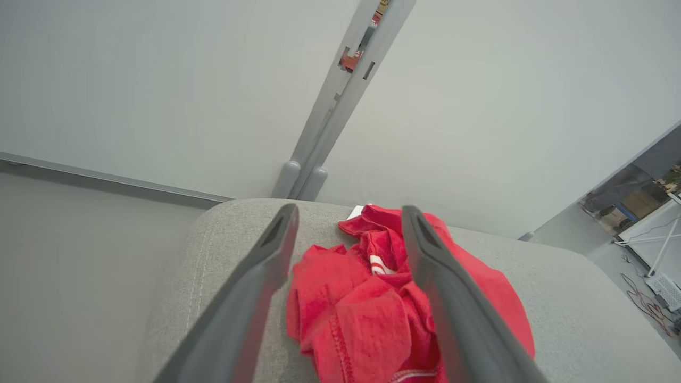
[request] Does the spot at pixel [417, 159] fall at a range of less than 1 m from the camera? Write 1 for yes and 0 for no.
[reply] 1
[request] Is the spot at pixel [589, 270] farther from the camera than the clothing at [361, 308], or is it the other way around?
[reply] the spot at pixel [589, 270]
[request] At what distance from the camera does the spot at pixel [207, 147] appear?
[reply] 54.8 cm
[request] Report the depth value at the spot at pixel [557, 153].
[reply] 76.5 cm
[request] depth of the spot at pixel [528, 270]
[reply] 50.2 cm
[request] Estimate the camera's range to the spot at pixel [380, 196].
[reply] 75.9 cm
